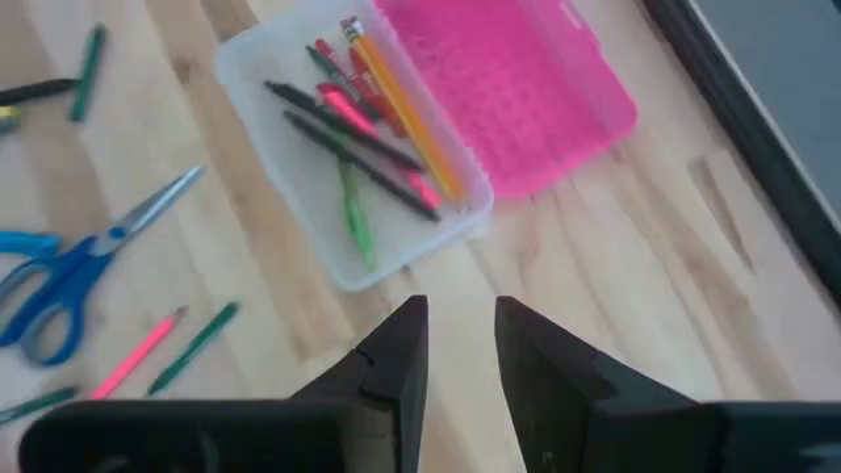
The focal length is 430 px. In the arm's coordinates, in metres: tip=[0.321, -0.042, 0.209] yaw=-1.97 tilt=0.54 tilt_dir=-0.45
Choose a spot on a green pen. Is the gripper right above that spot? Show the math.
Green pen: at (212, 330)
Where the gripper would land: (427, 315)
Error right in the picture: about -0.162 m
Error up in the picture: about -0.012 m
Picture right, in the arm's axes = (cos(yaw), sin(yaw)) = (cos(-1.97), sin(-1.97)) = (-0.389, -0.921)
Picture up, in the arm's axes = (-sin(yaw), cos(yaw)) = (0.921, -0.389)
Move = error right * picture right + error up * picture up = -0.162 * (-0.389, -0.921) + (-0.012) * (0.921, -0.389) = (0.052, 0.154) m
Goal = tip + move = (0.321, -0.042) + (0.052, 0.154) = (0.373, 0.112) m
Length of the move = sqrt(0.052^2 + 0.154^2) = 0.163 m
Lined up (within 0.02 m)? 0.163 >= 0.02, so no
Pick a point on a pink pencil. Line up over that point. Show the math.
Pink pencil: at (164, 327)
Where the gripper would land: (427, 315)
Error right in the picture: about -0.196 m
Error up in the picture: about -0.010 m
Picture right, in the arm's axes = (cos(yaw), sin(yaw)) = (cos(-1.97), sin(-1.97)) = (-0.389, -0.921)
Picture up, in the arm's axes = (-sin(yaw), cos(yaw)) = (0.921, -0.389)
Move = error right * picture right + error up * picture up = -0.196 * (-0.389, -0.921) + (-0.010) * (0.921, -0.389) = (0.067, 0.184) m
Goal = tip + move = (0.321, -0.042) + (0.067, 0.184) = (0.388, 0.142) m
Length of the move = sqrt(0.067^2 + 0.184^2) = 0.196 m
Lined up already (within 0.02 m)? 0.196 >= 0.02, so no
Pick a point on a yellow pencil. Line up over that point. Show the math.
Yellow pencil: at (363, 45)
Where the gripper would land: (427, 315)
Error right in the picture: about -0.054 m
Error up in the picture: about 0.219 m
Picture right, in the arm's axes = (cos(yaw), sin(yaw)) = (cos(-1.97), sin(-1.97)) = (-0.389, -0.921)
Picture up, in the arm's axes = (-sin(yaw), cos(yaw)) = (0.921, -0.389)
Move = error right * picture right + error up * picture up = -0.054 * (-0.389, -0.921) + 0.219 * (0.921, -0.389) = (0.223, -0.035) m
Goal = tip + move = (0.321, -0.042) + (0.223, -0.035) = (0.544, -0.077) m
Length of the move = sqrt(0.223^2 + (-0.035)^2) = 0.226 m
Lined up already (within 0.02 m)? 0.226 >= 0.02, so no
